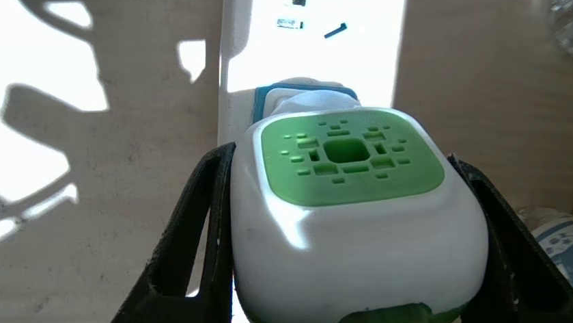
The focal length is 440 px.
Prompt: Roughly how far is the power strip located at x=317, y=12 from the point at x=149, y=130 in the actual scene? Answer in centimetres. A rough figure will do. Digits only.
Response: 9

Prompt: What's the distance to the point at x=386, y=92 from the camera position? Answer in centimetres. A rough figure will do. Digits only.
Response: 22

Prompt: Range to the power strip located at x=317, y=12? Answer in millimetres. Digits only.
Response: 196

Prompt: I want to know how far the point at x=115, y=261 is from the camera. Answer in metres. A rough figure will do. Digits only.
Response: 0.21

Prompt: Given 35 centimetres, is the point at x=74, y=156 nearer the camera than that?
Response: yes

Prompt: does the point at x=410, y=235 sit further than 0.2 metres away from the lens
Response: no

